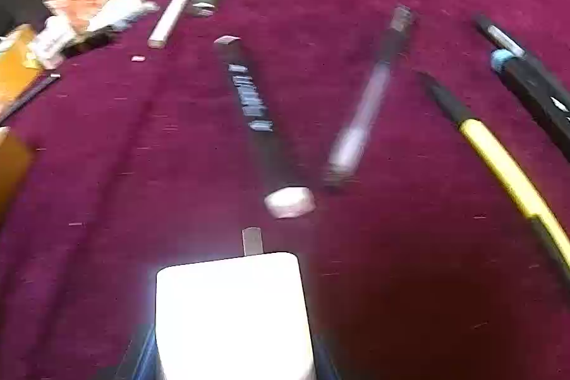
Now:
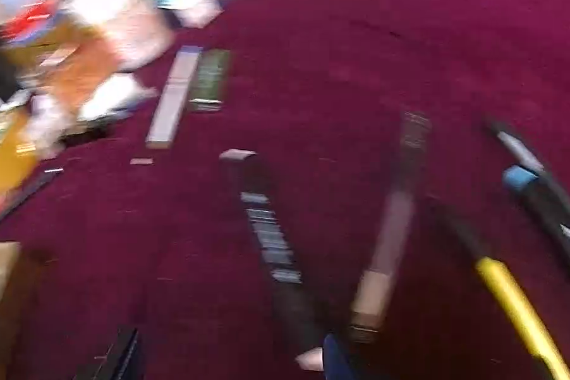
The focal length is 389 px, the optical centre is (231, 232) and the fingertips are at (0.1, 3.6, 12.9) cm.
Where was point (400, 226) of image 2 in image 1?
[379, 92]
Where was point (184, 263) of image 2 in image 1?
[165, 133]
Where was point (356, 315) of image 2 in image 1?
[328, 163]
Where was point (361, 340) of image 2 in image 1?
[331, 183]
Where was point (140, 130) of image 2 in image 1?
[139, 36]
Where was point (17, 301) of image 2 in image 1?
[2, 182]
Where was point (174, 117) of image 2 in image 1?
[172, 21]
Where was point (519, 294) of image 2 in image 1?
[505, 156]
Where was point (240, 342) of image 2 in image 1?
[210, 193]
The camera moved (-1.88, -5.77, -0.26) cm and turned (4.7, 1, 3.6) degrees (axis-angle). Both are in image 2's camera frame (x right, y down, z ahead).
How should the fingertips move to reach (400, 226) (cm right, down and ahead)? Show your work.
Match in image 1: (379, 92)
Lens distortion: too large to triangulate
Depth: about 18.7 cm
Right of the camera: about 8.7 cm
Down from the camera: about -0.3 cm
Offset = (right, down, depth) - fingertips = (8.7, -0.3, 18.7) - (0.1, 3.6, 12.9) = (8.6, -3.9, 5.8) cm
Between the fingers? no
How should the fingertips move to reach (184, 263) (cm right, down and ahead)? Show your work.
Match in image 1: (165, 133)
Lens distortion: small
With the camera's turn undone = (165, 133) rotated by (-4.7, -1, -3.6) degrees = (154, 171)
Disparity in y = 171 - 263 = -92 px
Pixels from centre = 171 - 232 = -61 px
Depth = (focal length * move down - pixels from centre * move ahead) / disparity = (389 * (-5.77) - (-61) * (-0.26)) / (-92) = (-2244.53 - 15.86) / (-92) = -2260.39 / (-92) = 24.6 cm
Right of the camera = (x - centre x) * depth / focal length = (184 - 231) * 24.6 / 389 = -3.0 cm
Down from the camera = (y - centre y) * depth / focal length = (263 - 232) * 24.6 / 389 = 2.0 cm
Offset = (right, down, depth) - fingertips = (-3.0, 2.0, 24.6) - (0.1, 3.6, 12.9) = (-3.1, -1.6, 11.7) cm
Between the fingers? no
